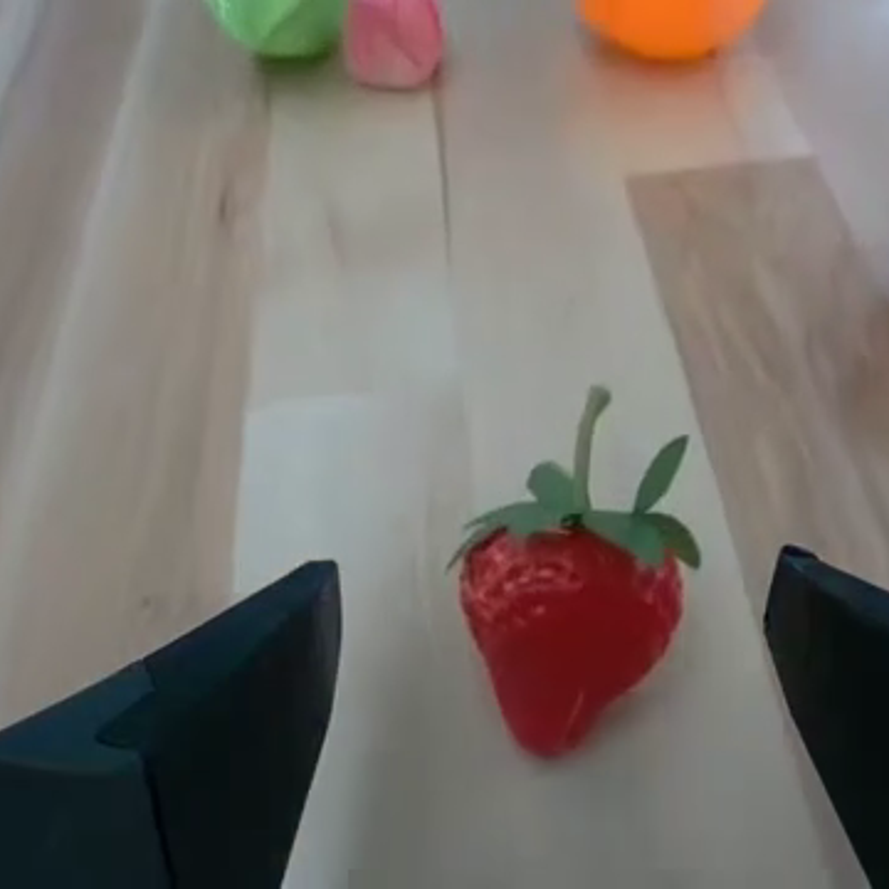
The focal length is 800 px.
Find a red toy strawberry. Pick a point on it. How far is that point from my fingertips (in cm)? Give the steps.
Where the fingertips would meet: at (549, 593), depth ≈ 11.0 cm
Red toy strawberry: at (569, 571), depth ≈ 10.6 cm
Forward = object depth − fingertip depth = 10.6 − 11.0 = -0.4 cm
Right of the fingertips ≈ 0.2 cm
Down from the fingertips ≈ -0.3 cm
Distance = √(forward² + right² + down²) = √((-0.4)² + 0.2² + (-0.3)²) = 0.5 cm
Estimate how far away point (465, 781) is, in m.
0.119
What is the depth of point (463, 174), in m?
0.197
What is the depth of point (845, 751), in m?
0.087
